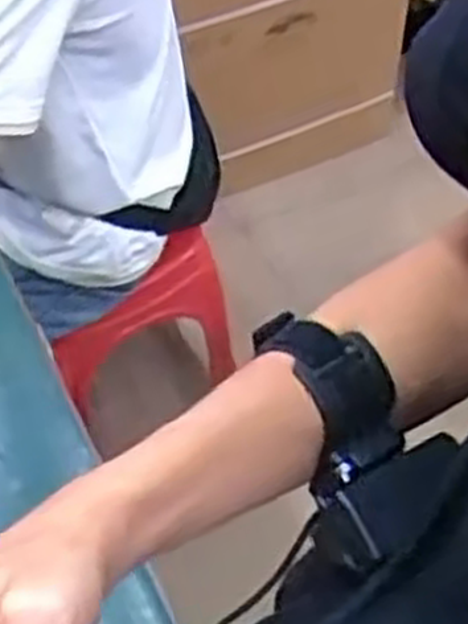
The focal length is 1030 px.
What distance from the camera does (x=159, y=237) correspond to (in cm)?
115.6

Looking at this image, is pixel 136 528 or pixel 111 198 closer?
pixel 136 528

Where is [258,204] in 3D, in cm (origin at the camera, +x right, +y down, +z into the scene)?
(4.4, -19.9, 188.8)

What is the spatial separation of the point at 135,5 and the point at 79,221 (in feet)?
0.809

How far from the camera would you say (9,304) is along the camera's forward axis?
0.891 metres

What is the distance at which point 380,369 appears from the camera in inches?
17.04

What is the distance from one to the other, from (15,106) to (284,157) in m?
1.056

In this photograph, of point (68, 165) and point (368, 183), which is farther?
point (368, 183)

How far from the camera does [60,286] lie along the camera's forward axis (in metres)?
1.141

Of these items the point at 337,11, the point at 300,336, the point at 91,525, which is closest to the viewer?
the point at 91,525

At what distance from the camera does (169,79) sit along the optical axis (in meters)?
1.041

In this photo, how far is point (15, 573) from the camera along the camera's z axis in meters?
0.332

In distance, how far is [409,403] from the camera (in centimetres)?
45.1

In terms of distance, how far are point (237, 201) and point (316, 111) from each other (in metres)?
0.218

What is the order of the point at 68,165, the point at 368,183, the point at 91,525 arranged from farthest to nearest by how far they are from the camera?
the point at 368,183 → the point at 68,165 → the point at 91,525

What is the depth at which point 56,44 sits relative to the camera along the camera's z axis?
0.876 meters

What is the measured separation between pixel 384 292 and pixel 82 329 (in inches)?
32.07

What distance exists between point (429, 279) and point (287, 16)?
50.16 inches

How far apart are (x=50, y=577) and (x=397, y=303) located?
7.51 inches

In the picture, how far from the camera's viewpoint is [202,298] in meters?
1.337

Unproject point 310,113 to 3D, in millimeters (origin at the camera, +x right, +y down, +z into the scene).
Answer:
(133, -352, 1814)

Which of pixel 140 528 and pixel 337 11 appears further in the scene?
pixel 337 11

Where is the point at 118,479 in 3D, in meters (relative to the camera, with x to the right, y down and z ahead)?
(-0.043, 0.062, 0.383)
